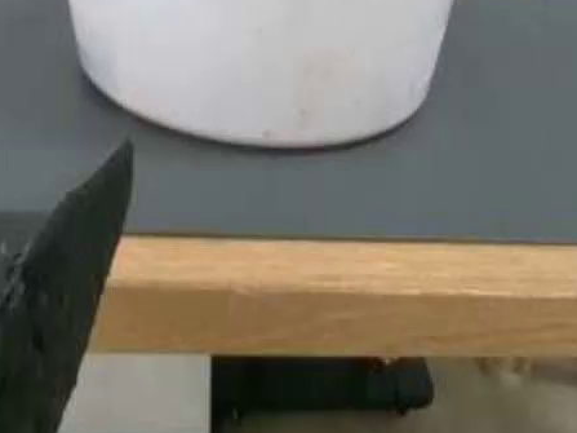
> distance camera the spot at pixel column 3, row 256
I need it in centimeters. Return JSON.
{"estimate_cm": 9.2}
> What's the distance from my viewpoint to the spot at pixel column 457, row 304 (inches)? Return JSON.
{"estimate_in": 9.8}
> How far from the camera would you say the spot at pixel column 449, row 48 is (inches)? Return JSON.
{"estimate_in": 17.0}
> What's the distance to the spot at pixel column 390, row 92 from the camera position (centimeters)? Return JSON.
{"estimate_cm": 30.4}
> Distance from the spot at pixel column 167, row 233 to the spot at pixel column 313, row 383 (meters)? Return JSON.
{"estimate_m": 1.059}
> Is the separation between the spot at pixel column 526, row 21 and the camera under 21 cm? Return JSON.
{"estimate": false}
